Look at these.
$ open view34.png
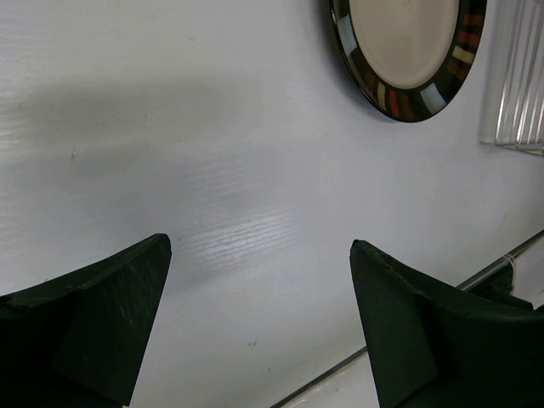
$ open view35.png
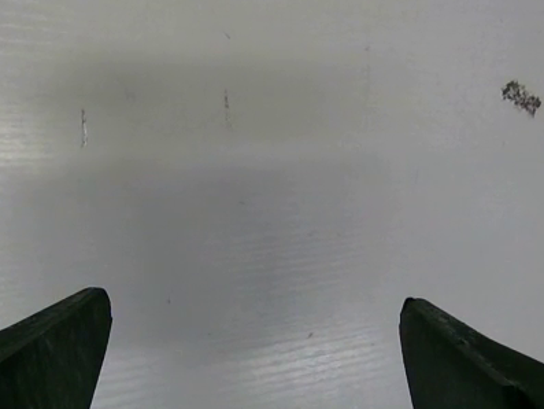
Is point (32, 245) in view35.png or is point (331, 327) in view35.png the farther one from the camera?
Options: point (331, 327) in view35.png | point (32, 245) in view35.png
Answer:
point (331, 327) in view35.png
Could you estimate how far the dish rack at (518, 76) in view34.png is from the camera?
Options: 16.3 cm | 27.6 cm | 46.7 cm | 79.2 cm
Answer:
46.7 cm
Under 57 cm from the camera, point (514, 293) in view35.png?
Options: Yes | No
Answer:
Yes
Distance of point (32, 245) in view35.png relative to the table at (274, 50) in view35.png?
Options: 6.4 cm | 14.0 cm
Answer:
14.0 cm
